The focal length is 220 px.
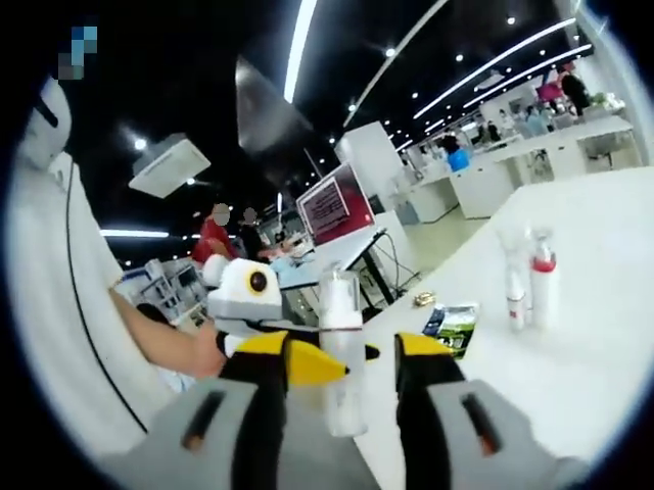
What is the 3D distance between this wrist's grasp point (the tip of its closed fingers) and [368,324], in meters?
0.458

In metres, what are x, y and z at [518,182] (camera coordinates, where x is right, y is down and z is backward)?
(2.496, -0.796, -2.140)

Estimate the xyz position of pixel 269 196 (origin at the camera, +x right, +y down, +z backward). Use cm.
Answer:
(-171.8, -103.3, -492.8)

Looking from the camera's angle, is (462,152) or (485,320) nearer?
(485,320)

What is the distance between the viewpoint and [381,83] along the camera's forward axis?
10.063 ft

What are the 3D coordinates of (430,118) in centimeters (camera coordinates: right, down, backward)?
(255.1, -339.1, -496.0)

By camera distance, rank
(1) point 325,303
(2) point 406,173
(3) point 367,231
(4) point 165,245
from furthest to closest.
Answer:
(4) point 165,245 → (2) point 406,173 → (3) point 367,231 → (1) point 325,303

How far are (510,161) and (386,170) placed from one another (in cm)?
277.5

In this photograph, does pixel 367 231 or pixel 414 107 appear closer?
pixel 367 231

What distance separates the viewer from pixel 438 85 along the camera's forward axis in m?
3.552

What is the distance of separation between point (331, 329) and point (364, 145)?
483.8 centimetres

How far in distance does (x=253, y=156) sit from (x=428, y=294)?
92.1 centimetres

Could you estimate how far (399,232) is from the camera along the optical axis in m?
2.139

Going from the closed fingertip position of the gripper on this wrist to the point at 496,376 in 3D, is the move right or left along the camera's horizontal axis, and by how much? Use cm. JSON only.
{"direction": "right", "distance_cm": 21.7}

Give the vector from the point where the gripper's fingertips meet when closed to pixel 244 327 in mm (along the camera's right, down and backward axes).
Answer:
(-98, 25, -42)

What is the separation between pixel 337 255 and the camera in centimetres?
64.7

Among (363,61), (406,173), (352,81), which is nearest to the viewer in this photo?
(363,61)

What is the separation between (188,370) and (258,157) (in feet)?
2.942

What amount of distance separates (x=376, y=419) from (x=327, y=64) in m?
3.253

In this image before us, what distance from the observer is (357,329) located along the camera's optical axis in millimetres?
131

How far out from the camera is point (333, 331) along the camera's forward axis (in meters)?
0.128

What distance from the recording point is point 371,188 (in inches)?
180.87

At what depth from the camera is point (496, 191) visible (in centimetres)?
216.6

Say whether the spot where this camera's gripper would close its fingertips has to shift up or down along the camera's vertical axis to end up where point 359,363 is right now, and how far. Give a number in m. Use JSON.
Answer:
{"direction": "down", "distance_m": 0.026}

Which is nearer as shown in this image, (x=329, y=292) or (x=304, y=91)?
(x=329, y=292)

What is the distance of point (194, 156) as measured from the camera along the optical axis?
81.72 inches

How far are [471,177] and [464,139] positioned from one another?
9.471 ft
